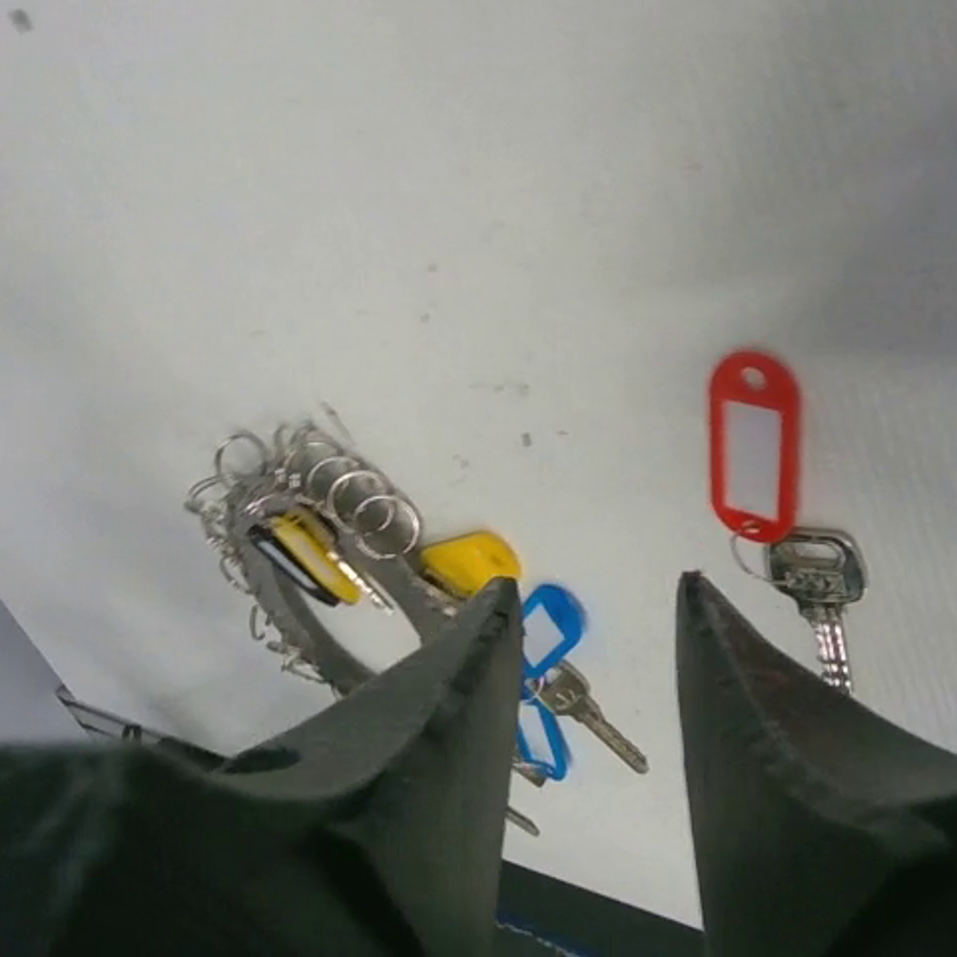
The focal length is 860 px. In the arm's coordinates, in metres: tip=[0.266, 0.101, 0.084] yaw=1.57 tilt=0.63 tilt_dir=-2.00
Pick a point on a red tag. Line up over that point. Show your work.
Red tag: pixel (754, 399)
Where the gripper would land: (756, 425)
Offset right in the image ≈ -0.002 m
Offset up in the image ≈ 0.006 m
Image right, in the arm's axes = (cos(yaw), sin(yaw)) = (cos(1.57), sin(1.57)) = (0.001, 1.000)
Image up, in the arm's axes = (-sin(yaw), cos(yaw)) = (-1.000, 0.001)
Move = offset right × image right + offset up × image up = -0.002 × (0.001, 1.000) + 0.006 × (-1.000, 0.001) = (-0.006, -0.002) m
Goal = tip + move = (0.266, 0.101) + (-0.006, -0.002) = (0.260, 0.099) m
Distance to move = √((-0.006)² + (-0.002)²) = 0.006 m
Already lined up (within 0.02 m)? 0.006 < 0.02, so yes
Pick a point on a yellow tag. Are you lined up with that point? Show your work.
Yellow tag: pixel (471, 559)
Where the gripper would land: (756, 425)
Offset right in the image ≈ -0.093 m
Offset up in the image ≈ -0.084 m
Image right, in the arm's axes = (cos(yaw), sin(yaw)) = (cos(1.57), sin(1.57)) = (0.001, 1.000)
Image up, in the arm's axes = (-sin(yaw), cos(yaw)) = (-1.000, 0.001)
Move = offset right × image right + offset up × image up = -0.093 × (0.001, 1.000) + (-0.084) × (-1.000, 0.001) = (0.084, -0.093) m
Goal = tip + move = (0.266, 0.101) + (0.084, -0.093) = (0.350, 0.008) m
Distance to move = √(0.084² + (-0.093)²) = 0.125 m
Lined up (within 0.02 m)? 0.125 ≥ 0.02, so no
